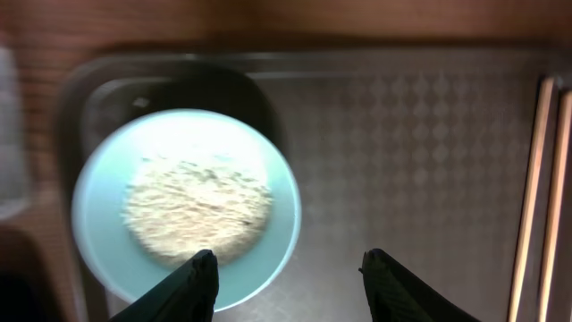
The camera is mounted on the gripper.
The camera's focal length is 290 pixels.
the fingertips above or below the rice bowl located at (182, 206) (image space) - Below.
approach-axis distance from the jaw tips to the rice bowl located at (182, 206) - 9.1 centimeters.
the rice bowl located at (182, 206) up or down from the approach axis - Down.
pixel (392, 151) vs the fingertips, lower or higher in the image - Higher.
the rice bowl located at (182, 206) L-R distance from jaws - 7.1 centimeters to the left.
